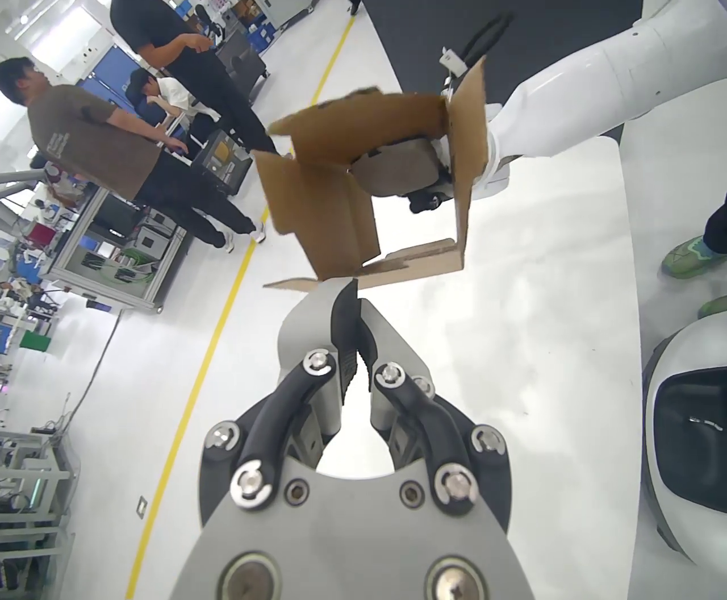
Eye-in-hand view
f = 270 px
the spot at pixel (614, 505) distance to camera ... 29.2 cm
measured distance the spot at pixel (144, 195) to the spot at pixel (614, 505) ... 219.6 cm
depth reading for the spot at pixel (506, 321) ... 43.8 cm
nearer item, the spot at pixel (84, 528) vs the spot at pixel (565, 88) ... the spot at pixel (565, 88)
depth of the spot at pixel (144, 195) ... 155.4 cm
